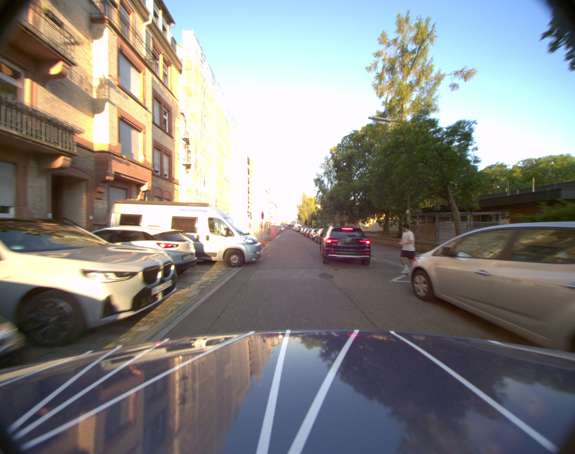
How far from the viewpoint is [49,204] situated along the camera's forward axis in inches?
299

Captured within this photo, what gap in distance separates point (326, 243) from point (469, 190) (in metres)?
9.92

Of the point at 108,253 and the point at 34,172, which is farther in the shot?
the point at 34,172

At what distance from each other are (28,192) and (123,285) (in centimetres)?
797

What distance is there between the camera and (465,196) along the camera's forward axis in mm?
11833

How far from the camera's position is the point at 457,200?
13.3 metres

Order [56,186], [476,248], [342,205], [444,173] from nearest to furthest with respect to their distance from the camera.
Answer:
[476,248], [56,186], [444,173], [342,205]

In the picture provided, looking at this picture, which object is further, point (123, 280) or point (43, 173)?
point (43, 173)

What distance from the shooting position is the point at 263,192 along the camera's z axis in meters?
56.4

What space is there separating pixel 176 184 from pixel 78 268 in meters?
14.7

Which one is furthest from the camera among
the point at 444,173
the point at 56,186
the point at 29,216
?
the point at 444,173

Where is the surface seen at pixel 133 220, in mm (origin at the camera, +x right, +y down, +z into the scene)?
(-6041, -343, 7848)

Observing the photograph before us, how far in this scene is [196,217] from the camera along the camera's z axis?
25.6 ft

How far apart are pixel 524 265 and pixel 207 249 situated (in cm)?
800

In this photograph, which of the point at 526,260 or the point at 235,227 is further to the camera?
the point at 235,227

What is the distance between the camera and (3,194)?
21.2ft

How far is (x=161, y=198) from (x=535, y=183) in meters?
70.7

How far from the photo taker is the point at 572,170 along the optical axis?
131ft

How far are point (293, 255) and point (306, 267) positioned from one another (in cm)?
359

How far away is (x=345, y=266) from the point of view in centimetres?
851

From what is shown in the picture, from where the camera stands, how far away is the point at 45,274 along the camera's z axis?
103 inches

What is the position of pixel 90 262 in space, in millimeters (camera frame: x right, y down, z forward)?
(-3217, 539, 3285)

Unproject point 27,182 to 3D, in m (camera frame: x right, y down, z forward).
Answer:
(-8.93, -1.60, 6.91)
